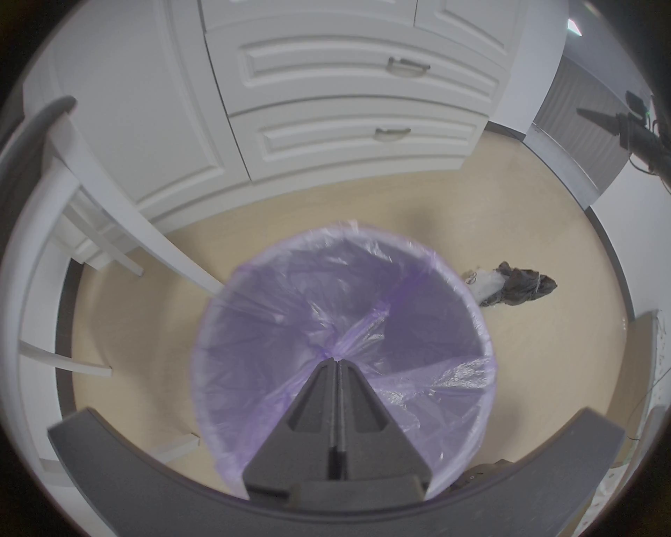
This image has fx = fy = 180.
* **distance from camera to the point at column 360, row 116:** 358 mm
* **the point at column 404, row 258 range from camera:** 149 mm
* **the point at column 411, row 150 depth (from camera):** 485 mm
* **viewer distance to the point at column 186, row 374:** 285 mm
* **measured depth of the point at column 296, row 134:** 360 mm
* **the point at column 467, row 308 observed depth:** 127 mm
